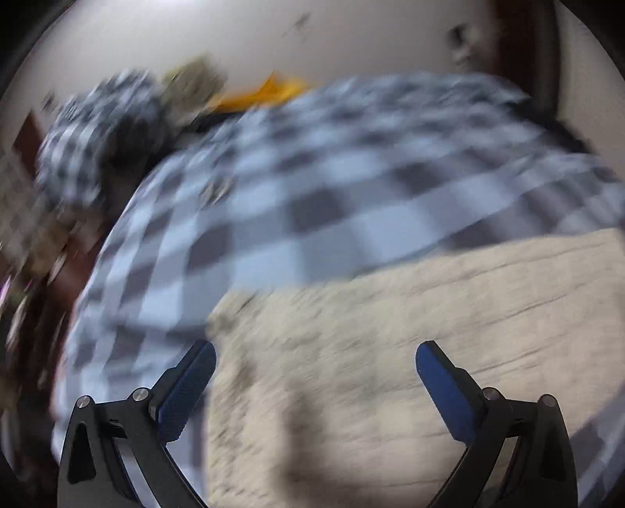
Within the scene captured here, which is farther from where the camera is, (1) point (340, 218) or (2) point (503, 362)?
(1) point (340, 218)

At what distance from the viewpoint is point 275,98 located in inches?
25.09

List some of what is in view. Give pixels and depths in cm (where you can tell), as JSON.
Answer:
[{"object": "crumpled black-and-white plaid cloth", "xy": [102, 129]}, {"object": "cream tweed garment", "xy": [391, 352], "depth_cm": 17.9}]

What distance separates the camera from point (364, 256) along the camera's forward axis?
0.253 m

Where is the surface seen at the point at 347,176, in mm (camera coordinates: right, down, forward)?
(46, -145, 349)

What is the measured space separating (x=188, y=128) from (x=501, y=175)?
924mm

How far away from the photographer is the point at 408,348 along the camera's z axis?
6.97 inches

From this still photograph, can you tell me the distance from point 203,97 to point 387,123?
1.570 meters

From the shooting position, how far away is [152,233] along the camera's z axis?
1.290ft

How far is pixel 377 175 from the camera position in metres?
0.336

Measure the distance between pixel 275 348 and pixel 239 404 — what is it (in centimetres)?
6.1

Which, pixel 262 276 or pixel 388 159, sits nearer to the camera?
pixel 262 276

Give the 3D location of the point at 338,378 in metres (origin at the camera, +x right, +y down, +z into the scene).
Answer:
(0.017, 0.086, 0.177)

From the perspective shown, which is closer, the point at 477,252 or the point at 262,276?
the point at 477,252

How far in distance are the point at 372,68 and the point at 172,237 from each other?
6.769ft

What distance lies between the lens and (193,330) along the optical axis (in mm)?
237

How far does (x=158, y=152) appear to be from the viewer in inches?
25.42

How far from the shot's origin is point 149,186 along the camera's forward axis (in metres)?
0.551
